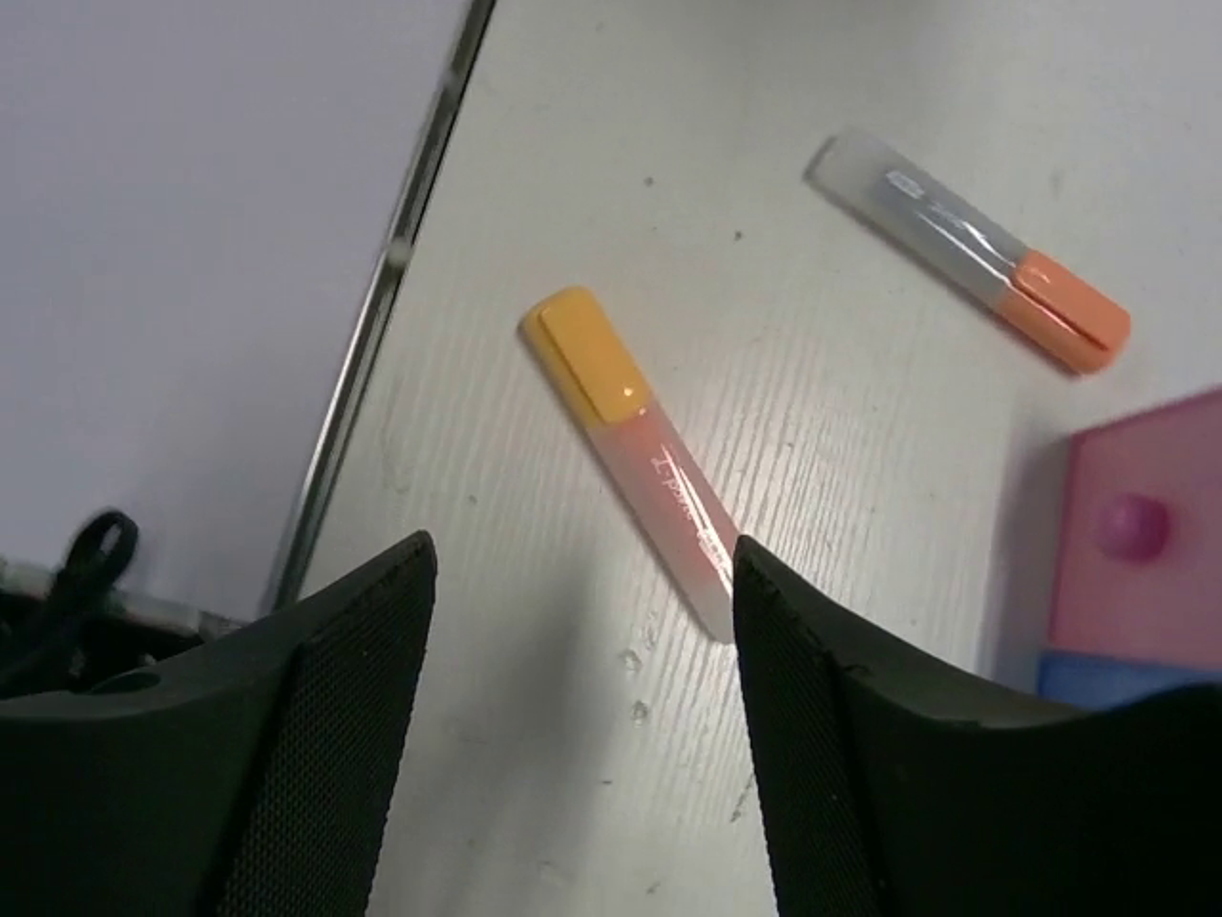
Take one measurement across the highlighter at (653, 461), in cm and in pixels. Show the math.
Actual span ~ 2.4 cm
Edge pixels: (616, 484), (683, 443)
Span in the image = sqrt((683 - 616)**2 + (484 - 443)**2) = 79 px
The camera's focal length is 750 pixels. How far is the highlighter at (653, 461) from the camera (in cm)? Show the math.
Distance from the camera = focal length * actual span / span in the image = 750 * 2.4 / 79 = 22.8 cm
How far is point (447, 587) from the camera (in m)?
0.224
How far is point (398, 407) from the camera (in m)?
0.231
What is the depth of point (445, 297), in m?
0.238
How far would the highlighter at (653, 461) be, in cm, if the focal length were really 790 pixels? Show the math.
Distance from the camera = focal length * actual span / span in the image = 790 * 2.4 / 79 = 24.0 cm
